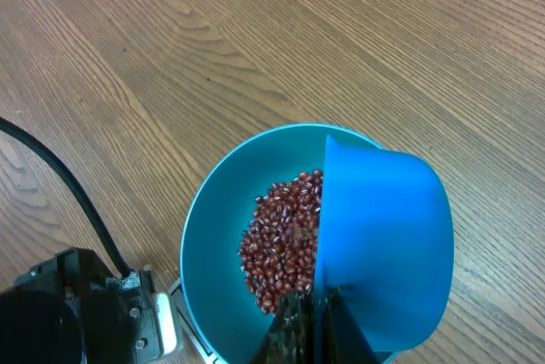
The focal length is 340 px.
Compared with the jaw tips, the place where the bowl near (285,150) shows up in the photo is higher.
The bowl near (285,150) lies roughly 17.2 centimeters from the fingertips.
